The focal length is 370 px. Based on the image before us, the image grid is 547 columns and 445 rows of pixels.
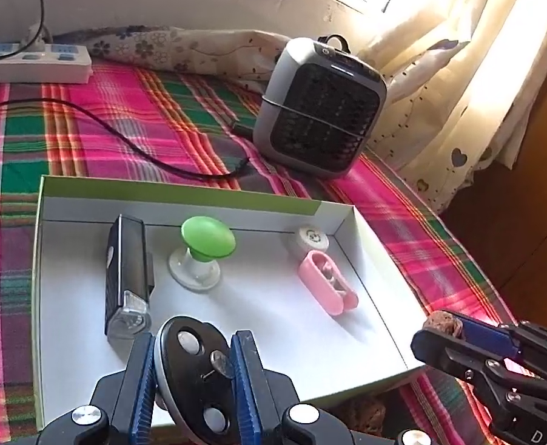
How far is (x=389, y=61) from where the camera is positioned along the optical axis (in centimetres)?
60.4

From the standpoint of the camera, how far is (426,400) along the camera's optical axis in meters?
0.237

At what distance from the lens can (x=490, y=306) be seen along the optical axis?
395mm

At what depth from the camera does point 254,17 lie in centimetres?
54.7

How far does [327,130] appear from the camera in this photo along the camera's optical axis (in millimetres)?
367

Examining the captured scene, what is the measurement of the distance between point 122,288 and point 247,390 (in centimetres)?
10.0

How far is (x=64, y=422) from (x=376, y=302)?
0.253m

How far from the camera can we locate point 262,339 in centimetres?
21.1

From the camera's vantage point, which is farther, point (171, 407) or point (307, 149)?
point (307, 149)

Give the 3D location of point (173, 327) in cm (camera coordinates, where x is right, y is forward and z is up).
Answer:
(-3.1, 11.1, -3.3)

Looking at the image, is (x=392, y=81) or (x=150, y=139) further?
(x=392, y=81)

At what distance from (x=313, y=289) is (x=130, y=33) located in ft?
1.367

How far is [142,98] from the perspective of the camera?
0.390m

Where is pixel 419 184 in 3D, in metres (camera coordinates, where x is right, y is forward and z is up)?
(0.413, 0.993, 0.109)

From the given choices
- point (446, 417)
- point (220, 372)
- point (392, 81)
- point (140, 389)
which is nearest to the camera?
point (140, 389)

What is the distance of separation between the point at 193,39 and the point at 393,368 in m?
0.453

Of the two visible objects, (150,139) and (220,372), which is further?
(150,139)

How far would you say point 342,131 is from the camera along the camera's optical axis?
0.364 meters

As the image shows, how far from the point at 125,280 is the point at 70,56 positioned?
0.322m

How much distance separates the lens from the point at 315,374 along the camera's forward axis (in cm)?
20.9

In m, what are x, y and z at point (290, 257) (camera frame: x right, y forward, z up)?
(0.013, 0.279, -0.026)

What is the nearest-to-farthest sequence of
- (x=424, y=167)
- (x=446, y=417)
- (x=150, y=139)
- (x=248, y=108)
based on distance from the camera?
(x=446, y=417)
(x=150, y=139)
(x=248, y=108)
(x=424, y=167)

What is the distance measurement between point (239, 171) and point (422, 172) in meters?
0.781
